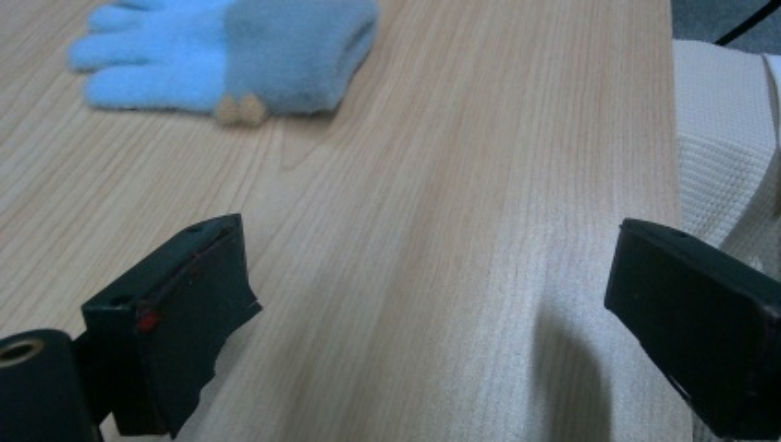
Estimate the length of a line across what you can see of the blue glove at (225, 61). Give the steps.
Physical span ≈ 12.2 cm
Opposite edges: (70, 61), (360, 61)
Span in pixels = 360 - 70 = 290 px
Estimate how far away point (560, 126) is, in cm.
14.5
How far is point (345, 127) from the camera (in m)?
0.147
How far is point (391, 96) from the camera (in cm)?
15.5
